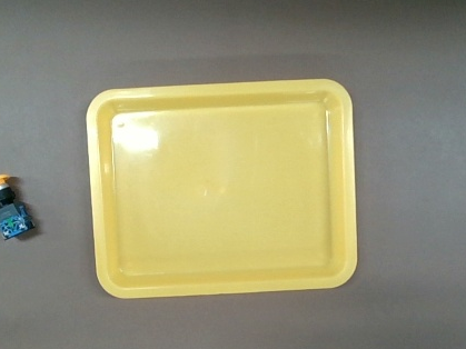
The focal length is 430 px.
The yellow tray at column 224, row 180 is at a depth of 57.2 centimeters.
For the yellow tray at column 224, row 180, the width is 33.5 centimeters.
